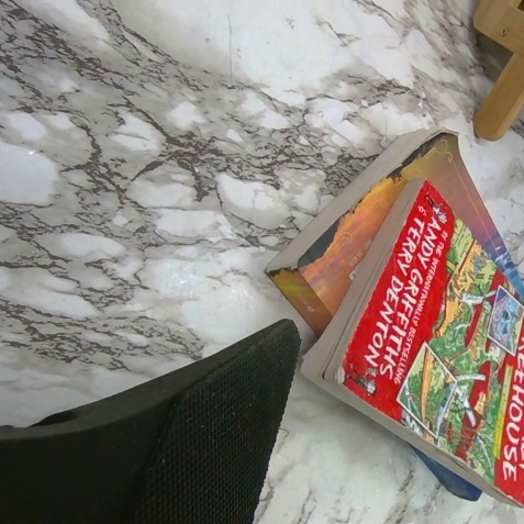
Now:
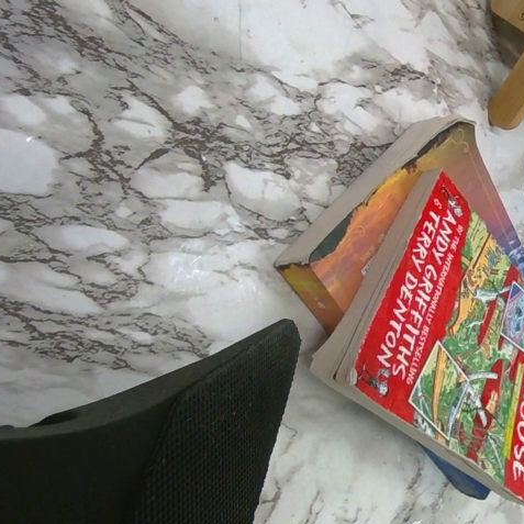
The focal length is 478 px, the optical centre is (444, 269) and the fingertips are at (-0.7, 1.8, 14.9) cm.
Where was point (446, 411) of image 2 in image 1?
[434, 411]
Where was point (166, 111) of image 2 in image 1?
[160, 126]
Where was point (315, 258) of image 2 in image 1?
[304, 263]
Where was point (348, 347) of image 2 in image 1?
[336, 348]
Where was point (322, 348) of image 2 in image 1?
[311, 350]
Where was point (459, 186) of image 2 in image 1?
[444, 193]
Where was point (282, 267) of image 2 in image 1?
[273, 273]
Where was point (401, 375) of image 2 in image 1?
[388, 374]
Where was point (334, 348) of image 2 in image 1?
[323, 349]
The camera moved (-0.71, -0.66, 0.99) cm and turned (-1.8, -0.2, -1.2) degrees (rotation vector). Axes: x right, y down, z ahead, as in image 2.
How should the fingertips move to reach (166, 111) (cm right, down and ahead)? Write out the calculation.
Match in image 1: (160, 126)
Lens distortion: small
Without the rotation = (160, 126) rotated by (1.8, 0.2, 1.2) degrees = (163, 104)
Disparity in y = 104 - 111 = -7 px, too small to triangulate
Estimated depth ≈ 19.3 cm
Right of the camera ≈ -11.4 cm
Down from the camera ≈ -6.5 cm
From the fingertips = (right, down, depth) - fingertips = (-11.4, -6.5, 19.3) - (-0.7, 1.8, 14.9) = (-10.7, -8.3, 4.4) cm
Between the fingers? no
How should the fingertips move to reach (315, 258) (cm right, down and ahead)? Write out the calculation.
Match in image 1: (304, 263)
Lens distortion: small
Without the rotation = (304, 263) rotated by (1.8, 0.2, 1.2) degrees = (306, 245)
Disparity in y = 245 - 258 = -13 px
Pixels from centre = 245 - 269 = -24 px
Depth = (focal length * move down - pixels from centre * move ahead) / disparity = (478 * (-0.66) - (-24) * 0.99) / (-13) = (-315.48 - (-23.76)) / (-13) = -291.72 / (-13) = 22.4 cm
Right of the camera = (x - centre x) * depth / focal length = (315 - 444) * 22.4 / 478 = -6.0 cm
Down from the camera = (y - centre y) * depth / focal length = (258 - 269) * 22.4 / 478 = -0.5 cm
From the fingertips = (right, down, depth) - fingertips = (-6.0, -0.5, 22.4) - (-0.7, 1.8, 14.9) = (-5.3, -2.3, 7.5) cm
Between the fingers? no
